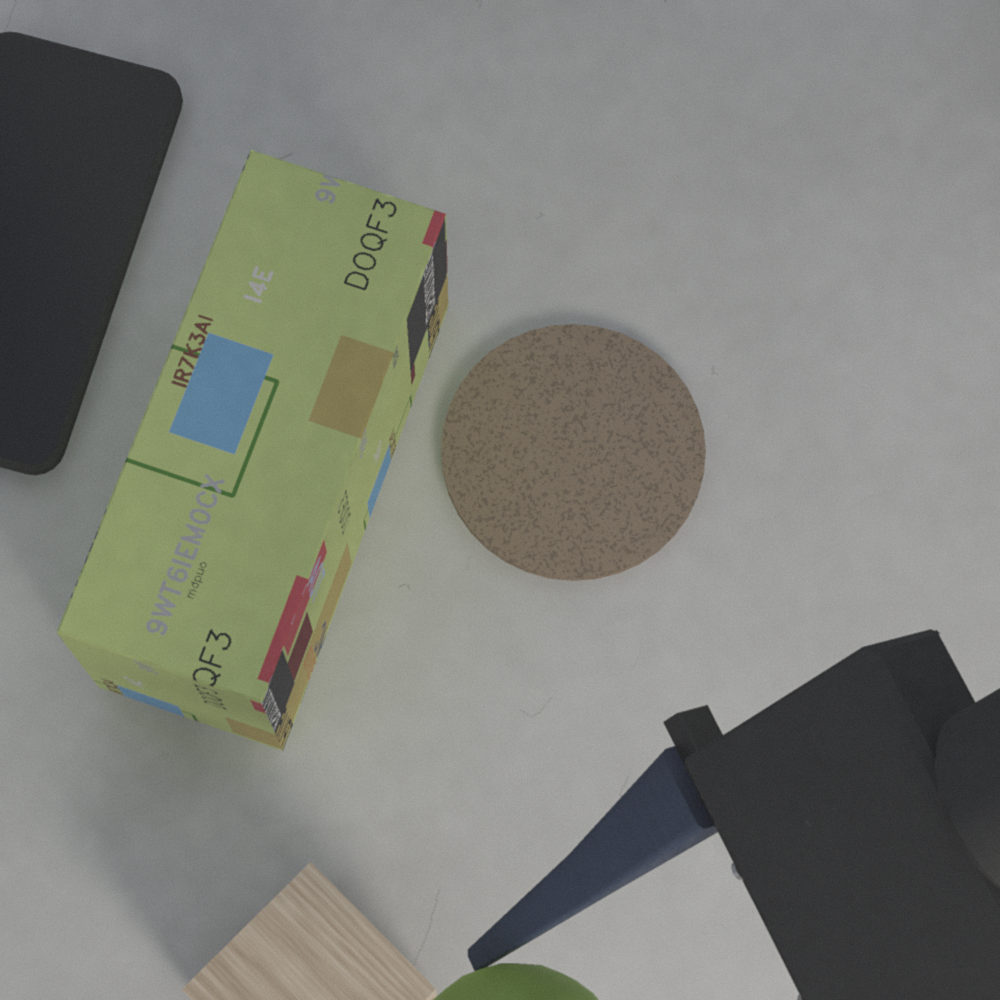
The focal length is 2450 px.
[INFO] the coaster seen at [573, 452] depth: 832 millimeters
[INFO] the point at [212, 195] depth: 859 millimeters
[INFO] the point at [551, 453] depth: 832 millimeters
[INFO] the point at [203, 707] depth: 773 millimeters
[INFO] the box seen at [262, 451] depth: 744 millimeters
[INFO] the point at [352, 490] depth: 764 millimeters
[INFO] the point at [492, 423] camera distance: 834 millimeters
